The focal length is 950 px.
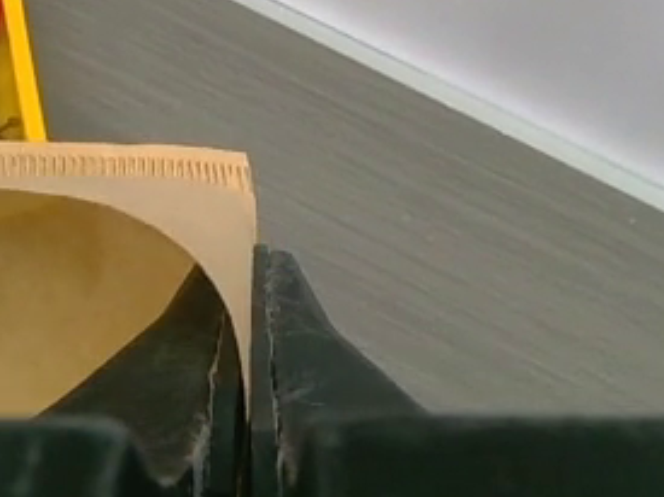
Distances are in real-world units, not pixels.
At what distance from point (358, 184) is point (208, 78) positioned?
13.3 cm

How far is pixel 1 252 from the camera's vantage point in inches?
5.51

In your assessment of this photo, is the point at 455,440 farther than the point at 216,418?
No

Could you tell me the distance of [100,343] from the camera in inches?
5.82

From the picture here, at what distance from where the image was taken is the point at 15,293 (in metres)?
0.14

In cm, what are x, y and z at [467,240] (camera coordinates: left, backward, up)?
(-8.7, -62.7, 0.7)

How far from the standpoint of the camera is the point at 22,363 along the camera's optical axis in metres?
0.15

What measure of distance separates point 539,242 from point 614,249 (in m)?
0.05

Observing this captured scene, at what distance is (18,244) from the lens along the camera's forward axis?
140 mm

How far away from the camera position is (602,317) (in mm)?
616

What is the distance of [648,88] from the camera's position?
2.087 feet

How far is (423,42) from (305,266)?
0.21 meters

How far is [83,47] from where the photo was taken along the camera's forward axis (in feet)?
2.15

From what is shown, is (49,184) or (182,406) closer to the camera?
(182,406)

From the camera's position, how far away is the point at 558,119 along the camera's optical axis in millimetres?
687

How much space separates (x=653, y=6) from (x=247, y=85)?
0.893 feet

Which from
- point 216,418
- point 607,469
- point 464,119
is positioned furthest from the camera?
point 464,119

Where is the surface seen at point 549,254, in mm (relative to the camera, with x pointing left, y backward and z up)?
(-141, -633, -3)

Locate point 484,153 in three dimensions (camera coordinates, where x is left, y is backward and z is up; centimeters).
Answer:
(-10.6, -66.8, 6.8)

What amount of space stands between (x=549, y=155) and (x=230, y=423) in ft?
2.04

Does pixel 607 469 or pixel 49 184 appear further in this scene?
pixel 49 184

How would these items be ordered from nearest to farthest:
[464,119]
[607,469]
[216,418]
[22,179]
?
[607,469], [216,418], [22,179], [464,119]

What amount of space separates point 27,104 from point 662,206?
431mm
